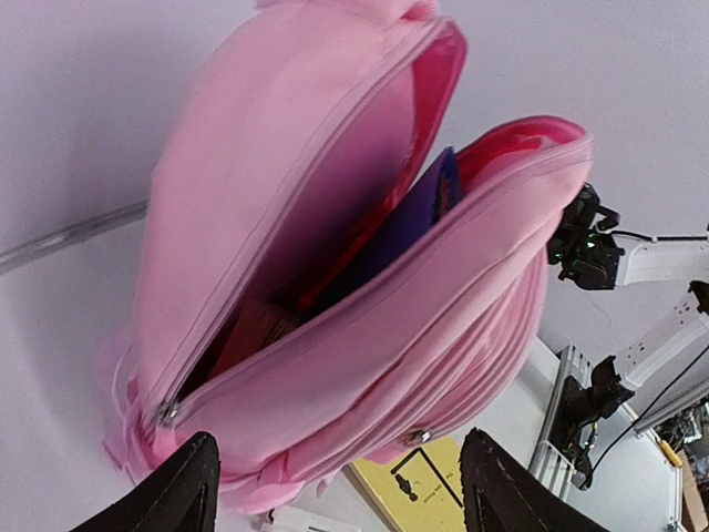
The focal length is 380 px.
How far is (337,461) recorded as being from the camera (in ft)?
0.49

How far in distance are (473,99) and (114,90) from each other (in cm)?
65.3

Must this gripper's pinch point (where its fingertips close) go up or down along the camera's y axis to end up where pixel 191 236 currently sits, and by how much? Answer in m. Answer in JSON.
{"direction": "up", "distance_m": 0.059}

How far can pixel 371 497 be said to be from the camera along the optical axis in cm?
37.6

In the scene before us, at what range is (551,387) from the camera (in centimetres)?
66.3

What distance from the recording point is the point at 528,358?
27.15 inches

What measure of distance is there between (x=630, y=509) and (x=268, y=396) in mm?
852

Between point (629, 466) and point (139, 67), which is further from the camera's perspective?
point (629, 466)

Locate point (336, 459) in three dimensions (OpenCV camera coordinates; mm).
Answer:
(-4, 86, 147)

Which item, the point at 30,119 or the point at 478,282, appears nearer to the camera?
the point at 478,282

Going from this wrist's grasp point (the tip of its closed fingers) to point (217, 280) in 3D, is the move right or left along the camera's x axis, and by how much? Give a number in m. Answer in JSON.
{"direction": "left", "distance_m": 0.045}

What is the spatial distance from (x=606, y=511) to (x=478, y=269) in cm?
73.9

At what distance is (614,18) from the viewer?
1.552 ft

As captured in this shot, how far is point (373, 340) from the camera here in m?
0.13

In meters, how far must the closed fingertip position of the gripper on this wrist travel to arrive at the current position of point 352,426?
0.05

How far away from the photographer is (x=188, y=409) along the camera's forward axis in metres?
0.15

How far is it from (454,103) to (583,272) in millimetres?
474

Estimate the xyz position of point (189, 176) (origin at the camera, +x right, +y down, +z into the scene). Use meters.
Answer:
(-0.051, -0.027, 0.116)

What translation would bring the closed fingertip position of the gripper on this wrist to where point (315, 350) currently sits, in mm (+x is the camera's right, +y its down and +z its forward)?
(-12, -18, 44)

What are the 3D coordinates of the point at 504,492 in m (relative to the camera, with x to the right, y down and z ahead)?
(0.035, 0.051, 0.067)

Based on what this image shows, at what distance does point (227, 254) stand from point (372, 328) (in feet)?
0.19

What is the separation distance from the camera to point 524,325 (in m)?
0.16

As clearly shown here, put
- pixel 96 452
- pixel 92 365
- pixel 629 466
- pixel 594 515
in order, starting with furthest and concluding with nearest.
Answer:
pixel 629 466 → pixel 594 515 → pixel 92 365 → pixel 96 452

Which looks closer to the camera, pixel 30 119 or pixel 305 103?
pixel 305 103

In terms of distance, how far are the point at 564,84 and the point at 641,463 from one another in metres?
0.86

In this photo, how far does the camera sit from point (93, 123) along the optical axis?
0.39m

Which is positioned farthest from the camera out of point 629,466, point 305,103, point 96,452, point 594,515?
point 629,466
